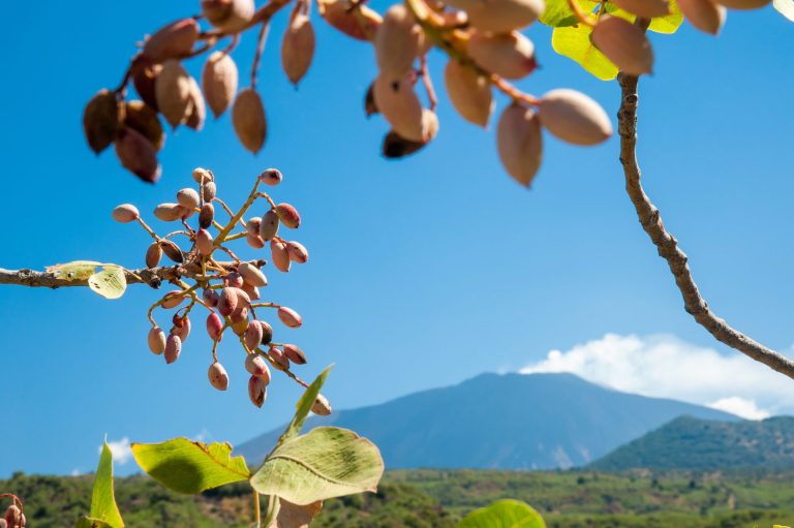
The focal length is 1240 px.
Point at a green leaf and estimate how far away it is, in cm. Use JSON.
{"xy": [321, 467], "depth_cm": 71.3}
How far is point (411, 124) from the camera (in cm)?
58.2
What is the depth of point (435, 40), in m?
0.564
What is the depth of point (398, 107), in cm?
57.8
